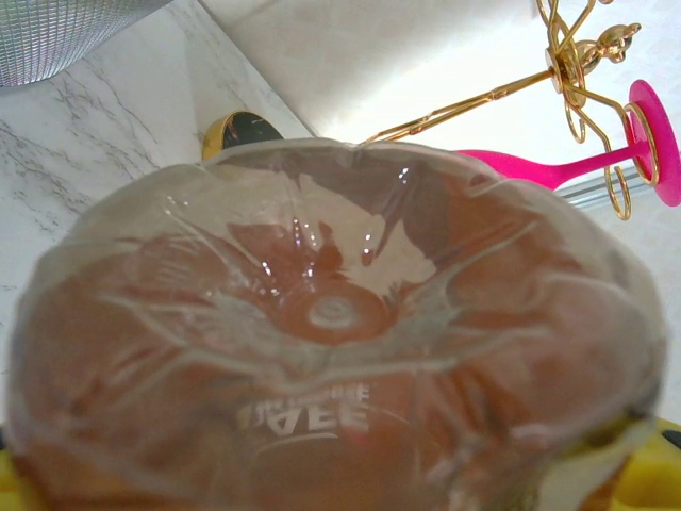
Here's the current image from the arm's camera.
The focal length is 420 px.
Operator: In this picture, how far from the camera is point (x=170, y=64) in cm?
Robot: 36.0
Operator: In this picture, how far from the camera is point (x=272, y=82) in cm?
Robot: 52.6
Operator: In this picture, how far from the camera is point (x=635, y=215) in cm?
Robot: 72.0
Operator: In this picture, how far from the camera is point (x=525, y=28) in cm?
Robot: 48.1
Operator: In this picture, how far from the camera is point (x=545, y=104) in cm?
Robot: 58.5
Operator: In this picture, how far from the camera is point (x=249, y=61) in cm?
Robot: 48.9
